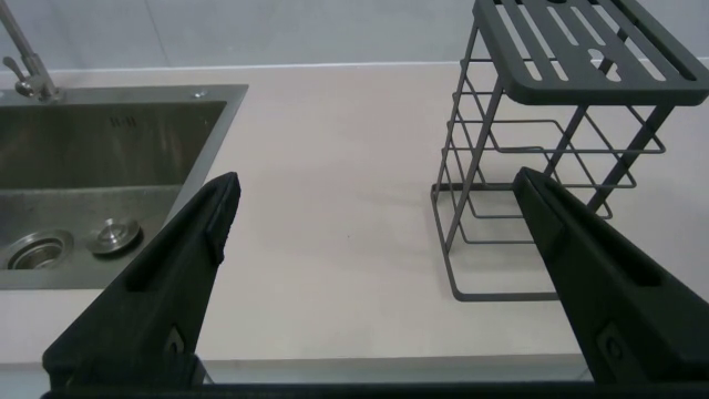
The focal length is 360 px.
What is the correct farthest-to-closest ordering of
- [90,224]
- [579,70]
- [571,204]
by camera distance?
[90,224] → [579,70] → [571,204]

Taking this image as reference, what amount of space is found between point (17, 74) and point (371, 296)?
2.176 feet

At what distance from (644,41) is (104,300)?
0.302m

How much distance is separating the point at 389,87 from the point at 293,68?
0.643 feet

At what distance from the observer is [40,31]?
65.5 cm

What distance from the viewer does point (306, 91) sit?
0.606 m

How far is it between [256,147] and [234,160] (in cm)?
3.6

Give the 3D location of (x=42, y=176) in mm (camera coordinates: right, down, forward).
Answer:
(-581, -57, 671)

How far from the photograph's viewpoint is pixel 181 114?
0.600 metres

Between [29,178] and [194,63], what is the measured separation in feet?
1.245

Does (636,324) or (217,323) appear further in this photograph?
(217,323)

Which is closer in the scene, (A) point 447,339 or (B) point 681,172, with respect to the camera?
(A) point 447,339

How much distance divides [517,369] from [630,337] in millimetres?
241

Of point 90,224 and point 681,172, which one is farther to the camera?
point 90,224

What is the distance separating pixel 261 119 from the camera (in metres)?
0.542

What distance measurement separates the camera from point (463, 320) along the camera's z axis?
0.299 meters

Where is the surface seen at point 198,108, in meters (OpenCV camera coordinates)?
(-0.250, -0.163, 0.590)

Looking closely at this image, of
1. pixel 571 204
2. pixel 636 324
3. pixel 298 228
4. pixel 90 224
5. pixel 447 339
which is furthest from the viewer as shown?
pixel 90 224

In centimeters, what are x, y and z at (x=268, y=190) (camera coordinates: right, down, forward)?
(-9.6, -1.9, 42.3)

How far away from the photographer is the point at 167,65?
2.286 ft

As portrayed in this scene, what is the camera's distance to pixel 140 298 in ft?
0.243

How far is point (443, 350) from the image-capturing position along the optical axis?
0.922ft

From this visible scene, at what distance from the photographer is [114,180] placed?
0.671 meters
